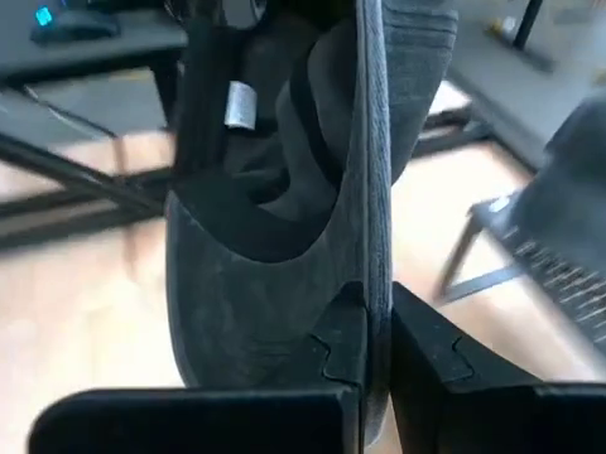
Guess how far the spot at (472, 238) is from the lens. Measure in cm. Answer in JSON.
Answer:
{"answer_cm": 34.7}
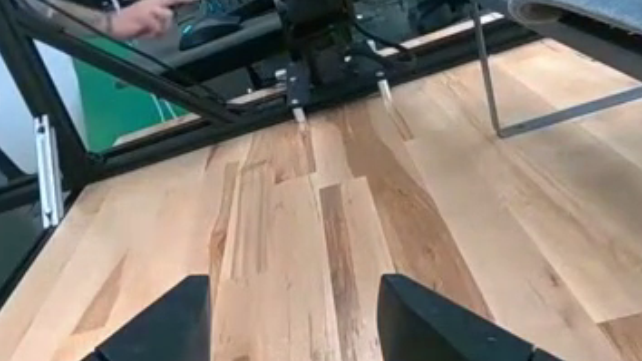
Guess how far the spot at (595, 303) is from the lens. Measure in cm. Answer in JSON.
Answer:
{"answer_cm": 33.0}
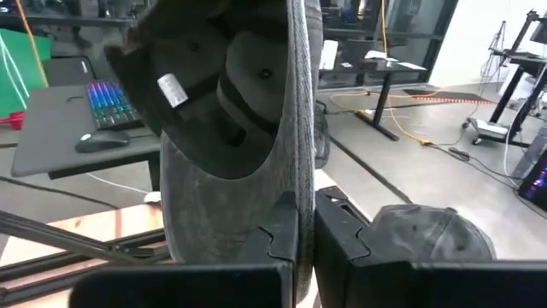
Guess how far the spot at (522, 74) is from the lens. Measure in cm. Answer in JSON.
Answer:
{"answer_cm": 301.9}
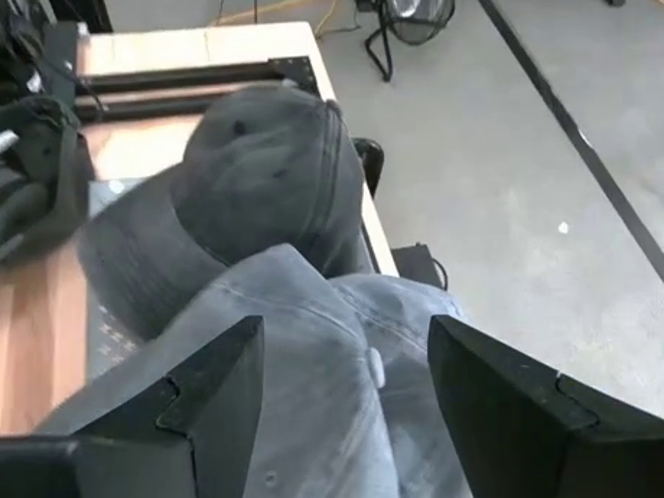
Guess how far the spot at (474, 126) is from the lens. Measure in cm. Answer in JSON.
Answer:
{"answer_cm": 192.0}
